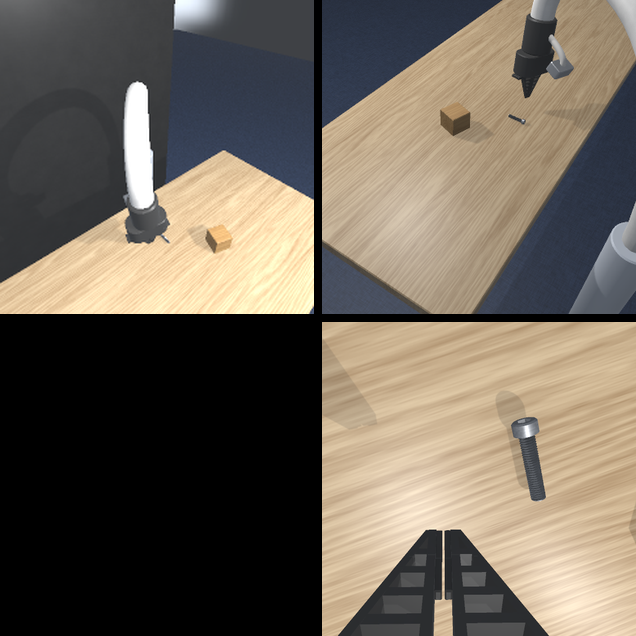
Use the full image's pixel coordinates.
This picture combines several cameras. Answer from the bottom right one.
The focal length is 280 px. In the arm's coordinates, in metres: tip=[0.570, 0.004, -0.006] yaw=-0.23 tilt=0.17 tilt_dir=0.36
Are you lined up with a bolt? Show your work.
Bolt: at (530, 455)
Spot straight below the gripper: (434, 497)
Gap right in the image ≈ 0.047 m
Gap up in the image ≈ 0.023 m
Image right, in the arm's axes = (cos(yaw), sin(yaw)) = (cos(-0.23), sin(-0.23)) = (0.974, -0.228)
Image up, in the arm's axes = (-sin(yaw), cos(yaw)) = (0.228, 0.974)
Move = gap right · image right + gap up · image up = 0.047 · (0.974, -0.228) + 0.023 · (0.228, 0.974) = (0.051, 0.012) m
Target = tip + move = (0.570, 0.004) + (0.051, 0.012) = (0.621, 0.016) m
Length of the move = √(0.051² + 0.012²) = 0.052 m
Lined up (within 0.02 m)? 0.052 ≥ 0.02, so no
